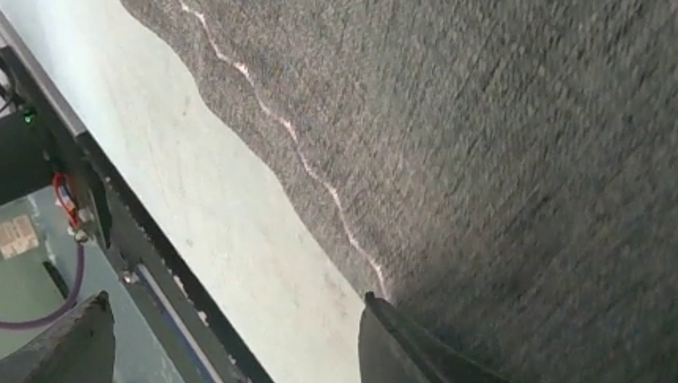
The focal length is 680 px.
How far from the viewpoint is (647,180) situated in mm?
104

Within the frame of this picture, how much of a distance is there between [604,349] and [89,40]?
0.291 m

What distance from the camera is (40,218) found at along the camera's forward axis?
87.3 cm

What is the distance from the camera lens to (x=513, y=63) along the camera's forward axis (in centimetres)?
11.4

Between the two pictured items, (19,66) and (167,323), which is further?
(19,66)

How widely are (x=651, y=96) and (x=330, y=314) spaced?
0.143 metres

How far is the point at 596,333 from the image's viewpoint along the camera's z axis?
123 mm

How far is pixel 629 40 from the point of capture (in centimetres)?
9.7

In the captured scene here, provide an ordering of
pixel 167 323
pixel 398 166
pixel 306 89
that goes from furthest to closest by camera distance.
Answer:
pixel 167 323 > pixel 306 89 > pixel 398 166

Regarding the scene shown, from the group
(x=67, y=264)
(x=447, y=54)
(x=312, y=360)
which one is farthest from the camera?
(x=67, y=264)

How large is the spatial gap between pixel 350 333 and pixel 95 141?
291 mm

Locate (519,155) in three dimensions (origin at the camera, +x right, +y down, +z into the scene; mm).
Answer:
(30, -6, 120)

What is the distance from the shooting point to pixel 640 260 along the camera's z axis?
4.32 inches

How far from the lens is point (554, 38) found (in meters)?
0.106

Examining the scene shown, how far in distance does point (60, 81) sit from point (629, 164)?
39.6cm

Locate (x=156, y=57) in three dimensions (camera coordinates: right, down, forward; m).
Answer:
(-0.072, -0.053, 0.263)

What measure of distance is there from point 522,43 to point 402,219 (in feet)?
0.179

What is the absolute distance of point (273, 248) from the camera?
0.795 ft

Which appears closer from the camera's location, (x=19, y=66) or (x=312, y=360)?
(x=312, y=360)

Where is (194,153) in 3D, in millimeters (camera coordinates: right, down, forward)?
(-59, -15, 270)

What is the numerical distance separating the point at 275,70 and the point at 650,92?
102mm

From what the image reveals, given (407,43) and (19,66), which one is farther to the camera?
(19,66)

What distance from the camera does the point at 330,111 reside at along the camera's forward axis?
0.536ft
